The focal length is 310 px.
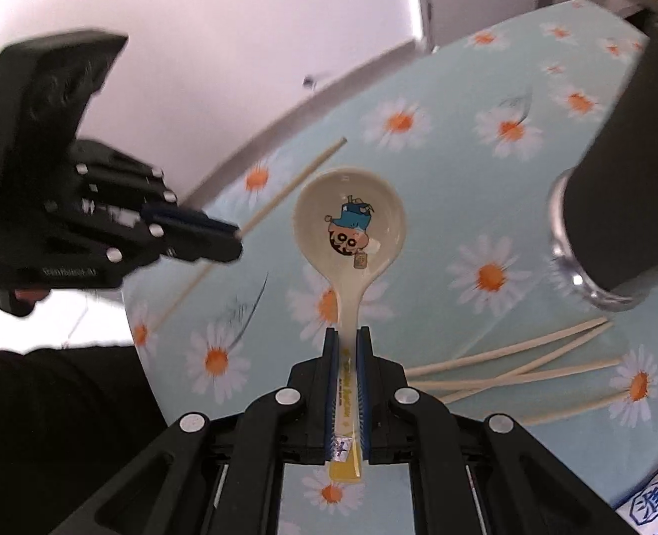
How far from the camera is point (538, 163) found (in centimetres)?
19.2

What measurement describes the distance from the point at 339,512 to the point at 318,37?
5.244 ft

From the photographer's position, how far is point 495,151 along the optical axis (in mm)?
206

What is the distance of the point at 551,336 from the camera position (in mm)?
157

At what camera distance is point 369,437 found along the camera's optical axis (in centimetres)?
6.9

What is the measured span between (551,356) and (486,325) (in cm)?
5.1

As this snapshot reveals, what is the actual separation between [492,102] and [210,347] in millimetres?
320

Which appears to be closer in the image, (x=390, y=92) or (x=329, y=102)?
(x=390, y=92)

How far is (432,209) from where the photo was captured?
20.6 centimetres

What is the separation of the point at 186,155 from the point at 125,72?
1.814ft

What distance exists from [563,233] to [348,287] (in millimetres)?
163

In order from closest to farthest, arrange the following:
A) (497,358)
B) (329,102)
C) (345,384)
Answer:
(345,384) → (497,358) → (329,102)

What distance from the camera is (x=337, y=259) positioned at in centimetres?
11.6

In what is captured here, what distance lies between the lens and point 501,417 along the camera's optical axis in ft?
0.210

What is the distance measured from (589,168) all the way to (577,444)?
0.589ft

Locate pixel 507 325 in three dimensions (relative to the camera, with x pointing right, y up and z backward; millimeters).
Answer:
(113, -38, -169)

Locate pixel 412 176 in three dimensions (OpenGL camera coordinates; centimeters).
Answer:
(6.3, 6.9, -21.8)

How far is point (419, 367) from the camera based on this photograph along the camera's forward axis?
178 mm

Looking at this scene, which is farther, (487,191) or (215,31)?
(215,31)

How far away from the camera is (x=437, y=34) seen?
1220mm

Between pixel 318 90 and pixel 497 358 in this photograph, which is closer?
pixel 497 358

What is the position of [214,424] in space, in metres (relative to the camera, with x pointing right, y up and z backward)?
(-0.031, -0.042, -0.070)

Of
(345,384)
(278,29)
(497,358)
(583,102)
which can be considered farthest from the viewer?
(278,29)
